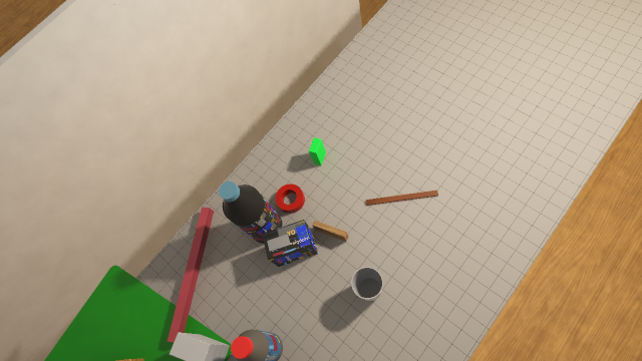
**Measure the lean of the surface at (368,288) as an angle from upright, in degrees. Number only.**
90

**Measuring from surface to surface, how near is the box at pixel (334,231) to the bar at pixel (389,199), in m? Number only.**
0.072

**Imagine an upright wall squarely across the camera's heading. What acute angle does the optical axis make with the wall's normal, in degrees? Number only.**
64

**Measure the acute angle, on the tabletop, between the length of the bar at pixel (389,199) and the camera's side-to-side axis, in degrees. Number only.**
5

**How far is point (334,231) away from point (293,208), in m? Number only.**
0.102

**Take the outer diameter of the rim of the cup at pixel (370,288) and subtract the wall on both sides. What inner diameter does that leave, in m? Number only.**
0.049

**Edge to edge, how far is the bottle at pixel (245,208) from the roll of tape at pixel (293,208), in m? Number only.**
0.011

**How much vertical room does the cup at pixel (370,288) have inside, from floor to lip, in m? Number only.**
0.068

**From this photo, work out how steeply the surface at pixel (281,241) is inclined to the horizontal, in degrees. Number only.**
0

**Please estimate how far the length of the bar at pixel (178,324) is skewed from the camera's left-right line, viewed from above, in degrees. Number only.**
82

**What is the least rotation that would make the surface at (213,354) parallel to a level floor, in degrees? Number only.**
90

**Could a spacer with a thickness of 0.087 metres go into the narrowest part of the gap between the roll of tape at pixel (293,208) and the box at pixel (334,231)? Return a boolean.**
false

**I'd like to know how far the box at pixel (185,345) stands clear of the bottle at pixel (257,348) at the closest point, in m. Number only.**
0.046

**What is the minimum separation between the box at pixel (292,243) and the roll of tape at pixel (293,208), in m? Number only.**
0.047

